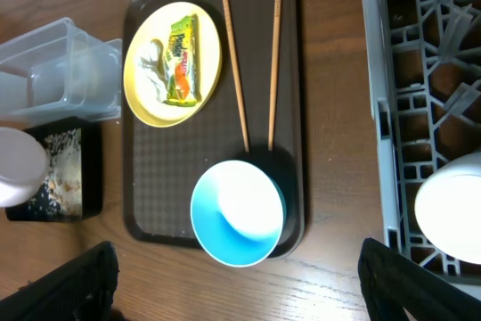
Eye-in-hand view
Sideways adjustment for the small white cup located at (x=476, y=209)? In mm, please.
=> Centering the tool tip on the small white cup located at (x=476, y=209) calls for a sideways translation of 134 mm to the right.
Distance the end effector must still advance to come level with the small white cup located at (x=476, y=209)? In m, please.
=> In the pointing direction, the distance still to close between the jaws and the small white cup located at (x=476, y=209) is 0.061 m.
